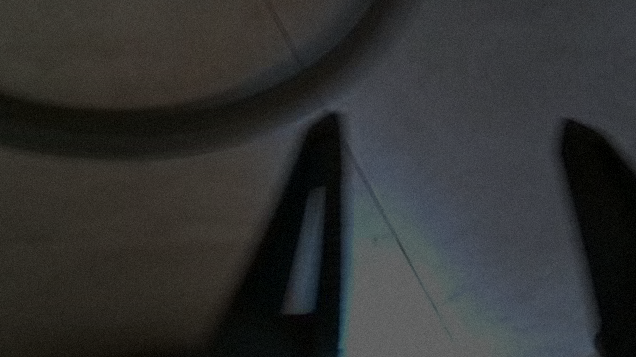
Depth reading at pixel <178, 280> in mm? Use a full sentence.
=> Along the camera's viewing axis, pixel <178, 280> is 448mm out.
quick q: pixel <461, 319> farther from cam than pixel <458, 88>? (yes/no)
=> Yes.
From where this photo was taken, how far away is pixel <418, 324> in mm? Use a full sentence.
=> The distance between the lens and pixel <418, 324> is 636mm.
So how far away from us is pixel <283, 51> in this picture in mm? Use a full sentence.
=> Pixel <283, 51> lies at roughly 315mm from the camera.
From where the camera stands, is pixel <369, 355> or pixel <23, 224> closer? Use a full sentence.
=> Of the two, pixel <369, 355> and pixel <23, 224>, the one nearest the camera is pixel <23, 224>.
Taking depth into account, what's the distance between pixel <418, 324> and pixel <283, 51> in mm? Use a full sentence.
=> The segment joining pixel <418, 324> and pixel <283, 51> has a length of 418mm.
